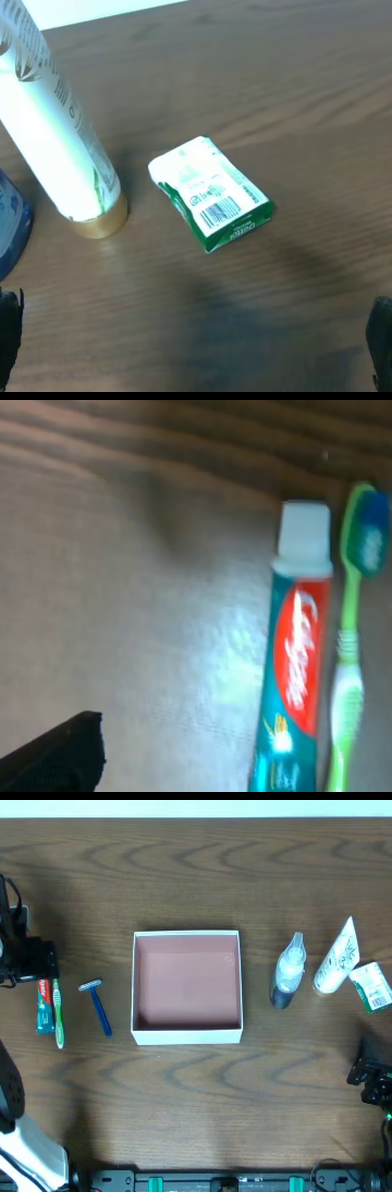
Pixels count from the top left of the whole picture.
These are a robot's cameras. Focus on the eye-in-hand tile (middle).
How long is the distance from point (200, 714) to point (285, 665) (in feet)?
0.180

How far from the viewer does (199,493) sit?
0.464ft

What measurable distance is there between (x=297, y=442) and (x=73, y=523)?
9.2cm

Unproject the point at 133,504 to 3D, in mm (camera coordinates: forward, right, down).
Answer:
(149, -23, -35)

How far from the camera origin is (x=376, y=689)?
150 millimetres

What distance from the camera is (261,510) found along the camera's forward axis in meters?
0.138

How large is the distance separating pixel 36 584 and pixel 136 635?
47 millimetres

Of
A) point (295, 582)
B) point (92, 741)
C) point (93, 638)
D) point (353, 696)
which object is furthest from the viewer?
point (93, 638)

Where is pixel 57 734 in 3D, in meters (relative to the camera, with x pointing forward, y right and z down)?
(0.086, -0.030, 0.030)

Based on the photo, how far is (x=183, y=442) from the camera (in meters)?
0.137

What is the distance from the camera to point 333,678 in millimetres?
153

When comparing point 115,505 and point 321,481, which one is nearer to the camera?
point 321,481

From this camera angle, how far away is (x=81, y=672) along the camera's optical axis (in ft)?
0.583

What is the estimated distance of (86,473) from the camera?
0.489 feet

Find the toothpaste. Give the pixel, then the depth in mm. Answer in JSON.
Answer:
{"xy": [294, 678], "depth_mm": 137}

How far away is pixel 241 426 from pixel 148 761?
0.157 m

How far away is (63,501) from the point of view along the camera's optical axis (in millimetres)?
154

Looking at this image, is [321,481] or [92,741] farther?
[321,481]
